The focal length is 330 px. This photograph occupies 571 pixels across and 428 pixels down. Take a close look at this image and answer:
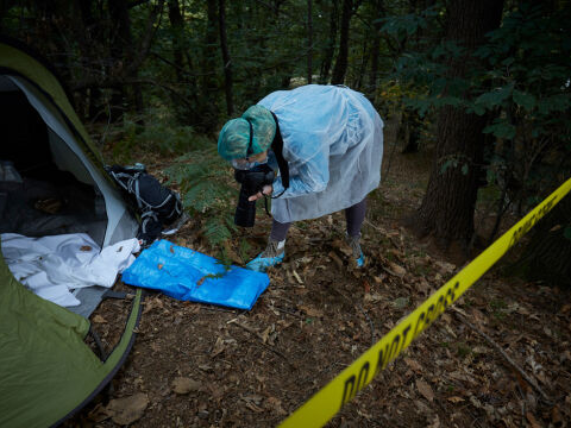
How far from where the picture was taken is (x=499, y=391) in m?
2.11

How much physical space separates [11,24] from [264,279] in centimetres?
587

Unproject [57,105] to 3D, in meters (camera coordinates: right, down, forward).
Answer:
(-1.93, -0.92, 2.70)

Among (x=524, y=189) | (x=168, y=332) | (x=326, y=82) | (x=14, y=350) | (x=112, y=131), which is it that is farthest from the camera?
(x=326, y=82)

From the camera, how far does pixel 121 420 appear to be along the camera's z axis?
69.5 inches

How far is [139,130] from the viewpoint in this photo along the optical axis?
5850 mm

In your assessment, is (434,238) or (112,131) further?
(112,131)

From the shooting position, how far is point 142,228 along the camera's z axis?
3.26 metres

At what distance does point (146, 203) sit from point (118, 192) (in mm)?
330

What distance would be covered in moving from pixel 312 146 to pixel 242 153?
504 mm

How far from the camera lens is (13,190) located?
3551mm

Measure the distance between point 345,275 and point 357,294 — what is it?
22 cm

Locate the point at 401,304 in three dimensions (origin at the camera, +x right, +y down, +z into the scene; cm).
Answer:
(93, 74, 267)

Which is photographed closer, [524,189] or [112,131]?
[524,189]

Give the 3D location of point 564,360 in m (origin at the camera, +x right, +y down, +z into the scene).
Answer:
(1.97, 1.04, 2.38)

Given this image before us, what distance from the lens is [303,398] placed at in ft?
6.46

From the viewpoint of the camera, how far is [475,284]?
3135 mm

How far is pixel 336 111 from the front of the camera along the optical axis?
233 centimetres

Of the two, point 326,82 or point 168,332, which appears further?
point 326,82

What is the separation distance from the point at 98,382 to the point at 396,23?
12.1ft

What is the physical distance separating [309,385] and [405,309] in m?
1.05

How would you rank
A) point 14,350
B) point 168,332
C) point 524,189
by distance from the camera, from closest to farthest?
point 14,350
point 168,332
point 524,189

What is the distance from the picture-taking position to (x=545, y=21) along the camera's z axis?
244 cm
